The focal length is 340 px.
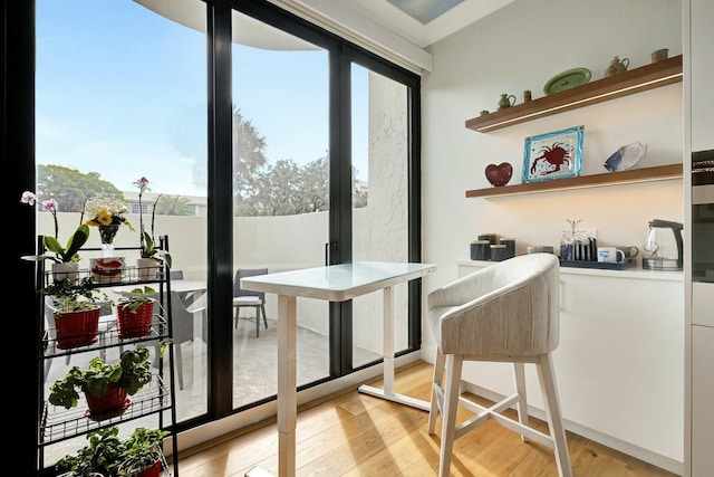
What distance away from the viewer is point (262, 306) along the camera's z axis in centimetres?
209

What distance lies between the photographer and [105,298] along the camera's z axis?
1374 millimetres

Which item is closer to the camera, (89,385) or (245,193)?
(89,385)

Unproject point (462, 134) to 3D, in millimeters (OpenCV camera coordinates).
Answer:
(814, -801, 2645)

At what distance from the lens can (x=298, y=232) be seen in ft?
7.50

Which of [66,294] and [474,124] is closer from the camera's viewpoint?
[66,294]

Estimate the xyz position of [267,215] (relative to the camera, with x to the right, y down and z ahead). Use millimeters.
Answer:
(-550, -143, 2098)

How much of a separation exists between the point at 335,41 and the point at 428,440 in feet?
8.41

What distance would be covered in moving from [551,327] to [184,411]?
1815mm

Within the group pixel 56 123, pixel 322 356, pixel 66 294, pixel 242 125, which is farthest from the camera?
pixel 322 356

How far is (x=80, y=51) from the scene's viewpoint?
1497mm

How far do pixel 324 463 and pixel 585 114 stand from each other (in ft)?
7.76

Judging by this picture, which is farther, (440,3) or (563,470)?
(440,3)

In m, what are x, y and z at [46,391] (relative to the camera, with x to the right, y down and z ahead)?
(-1.28, 0.63, 1.41)

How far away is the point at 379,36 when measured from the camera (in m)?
2.51

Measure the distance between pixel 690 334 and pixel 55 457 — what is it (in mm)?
2602

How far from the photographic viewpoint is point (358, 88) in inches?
104

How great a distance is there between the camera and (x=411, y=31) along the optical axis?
2.69 meters

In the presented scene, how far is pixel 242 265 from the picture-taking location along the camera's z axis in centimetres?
199

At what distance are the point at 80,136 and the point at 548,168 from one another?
2.45 metres

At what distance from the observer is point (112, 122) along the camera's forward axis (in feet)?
5.19

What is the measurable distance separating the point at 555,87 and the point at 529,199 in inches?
26.5

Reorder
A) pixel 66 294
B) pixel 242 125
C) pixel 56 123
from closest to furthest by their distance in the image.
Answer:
pixel 66 294
pixel 56 123
pixel 242 125
